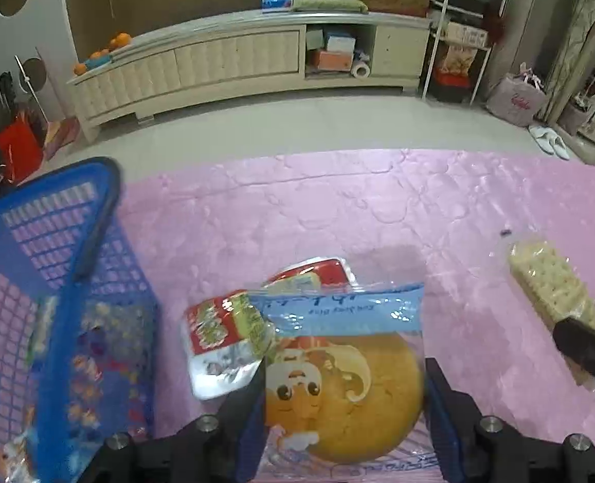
**Please tell me the depth of the surface at (310, 106) as seen from the camera.**
The distance between the lens and the surface at (310, 106) is 1274 mm.

**Which is the more distant of the surface at (170, 110) and the surface at (231, 287)?**
Between the surface at (231, 287) and the surface at (170, 110), the one that lies farther from the camera is the surface at (170, 110).

**Find the distance between the surface at (566, 227) and the camera.**
Along the camera's viewing axis, the surface at (566, 227) is 274 mm out.

**I want to know how far the surface at (363, 52) is from the camera.**
The image puts the surface at (363, 52) at a depth of 1259 mm.

**Depth of the surface at (522, 63) from the viewer?**
The surface at (522, 63) sits 1130 mm from the camera.

**How far into the scene is the surface at (586, 159), counting from the camera?**
The surface at (586, 159) sits 1102 mm from the camera.

